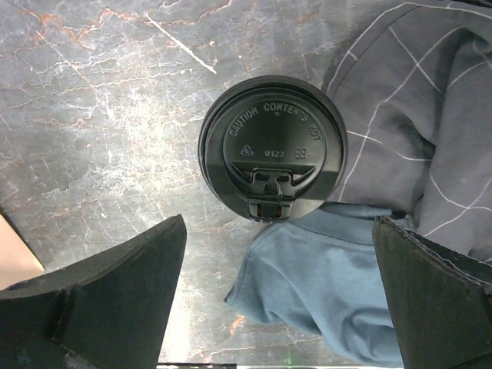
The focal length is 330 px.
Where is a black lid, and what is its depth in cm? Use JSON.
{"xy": [273, 134], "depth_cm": 18.5}
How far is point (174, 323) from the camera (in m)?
0.41
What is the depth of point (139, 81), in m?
0.28
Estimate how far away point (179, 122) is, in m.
0.30
